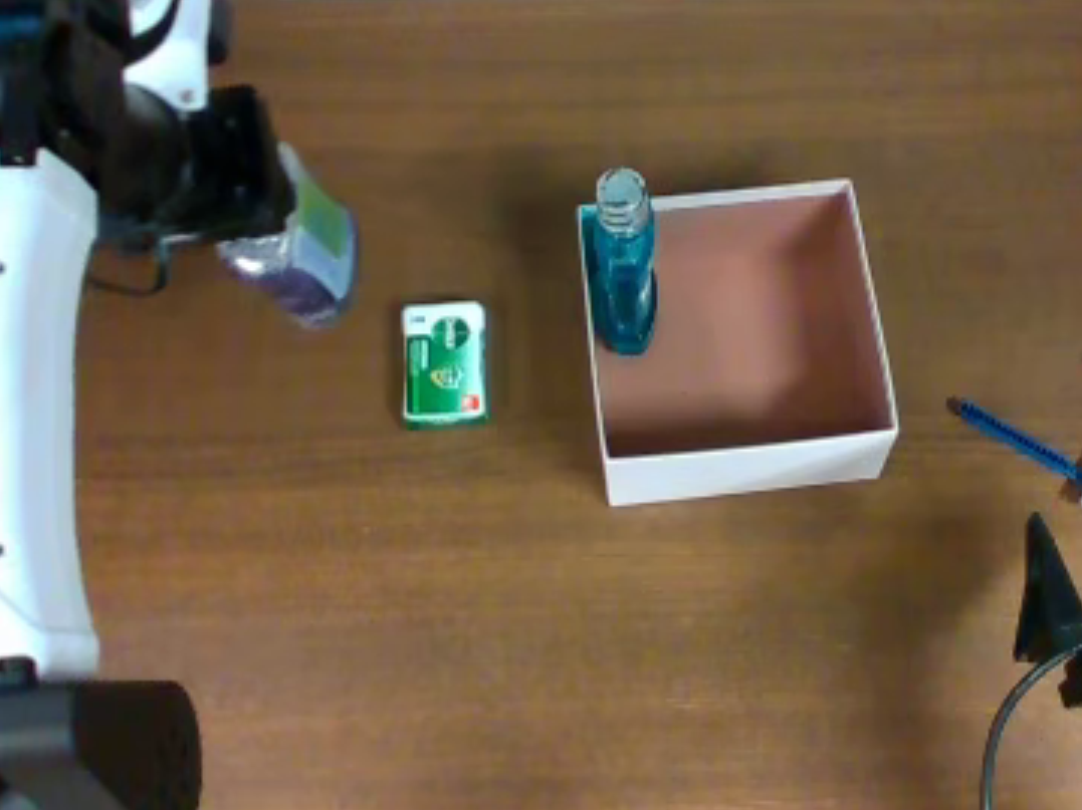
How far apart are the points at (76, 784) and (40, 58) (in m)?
0.242
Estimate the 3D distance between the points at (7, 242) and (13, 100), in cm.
4.9
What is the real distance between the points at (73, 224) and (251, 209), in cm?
15.8
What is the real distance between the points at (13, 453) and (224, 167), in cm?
23.7
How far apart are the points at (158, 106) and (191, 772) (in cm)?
28.3
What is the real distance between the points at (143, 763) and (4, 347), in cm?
14.9
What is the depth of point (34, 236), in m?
0.463
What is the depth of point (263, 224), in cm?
66.3
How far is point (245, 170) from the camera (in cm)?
64.4
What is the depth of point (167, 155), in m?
0.596
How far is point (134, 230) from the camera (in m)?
0.649
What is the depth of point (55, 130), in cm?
47.7
